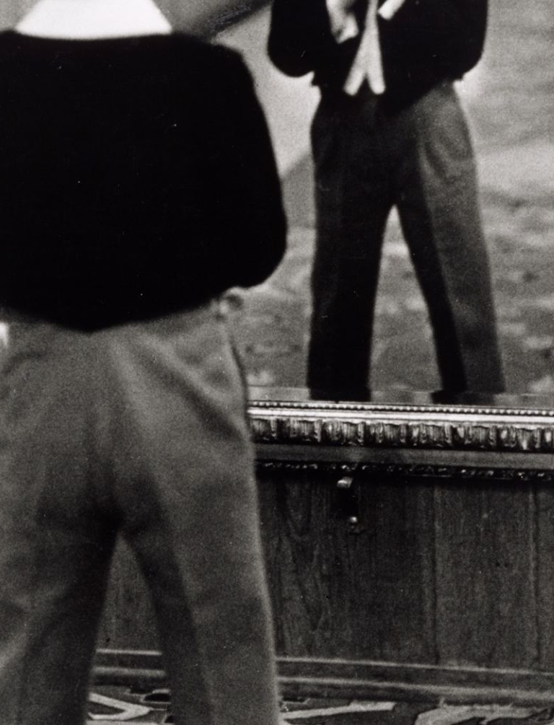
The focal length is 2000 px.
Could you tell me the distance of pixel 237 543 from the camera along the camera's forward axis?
8.61ft

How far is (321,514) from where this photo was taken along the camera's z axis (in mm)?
3818

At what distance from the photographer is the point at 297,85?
350 centimetres

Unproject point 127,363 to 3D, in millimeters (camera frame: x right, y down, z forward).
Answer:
(-191, 2, 2544)

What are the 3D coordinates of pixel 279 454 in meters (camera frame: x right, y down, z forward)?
(0.00, 0.17, 3.77)

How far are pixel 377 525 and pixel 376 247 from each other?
1.84 ft

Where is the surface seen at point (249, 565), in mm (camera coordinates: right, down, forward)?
(-37, 268, 2630)

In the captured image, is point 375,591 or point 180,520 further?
point 375,591

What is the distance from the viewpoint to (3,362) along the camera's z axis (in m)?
2.66

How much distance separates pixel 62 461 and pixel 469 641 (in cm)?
145

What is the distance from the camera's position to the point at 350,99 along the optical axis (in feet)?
11.5

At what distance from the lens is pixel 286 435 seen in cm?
374

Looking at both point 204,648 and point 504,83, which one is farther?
point 504,83

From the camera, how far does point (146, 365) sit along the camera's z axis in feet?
8.37

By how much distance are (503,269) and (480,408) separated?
0.27m

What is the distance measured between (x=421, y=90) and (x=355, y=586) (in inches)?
38.4

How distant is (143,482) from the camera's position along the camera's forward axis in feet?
8.45

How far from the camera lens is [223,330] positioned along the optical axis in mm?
2620

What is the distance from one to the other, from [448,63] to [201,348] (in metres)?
1.10

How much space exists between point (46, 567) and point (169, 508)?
0.19 m

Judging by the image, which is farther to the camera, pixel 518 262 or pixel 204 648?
pixel 518 262
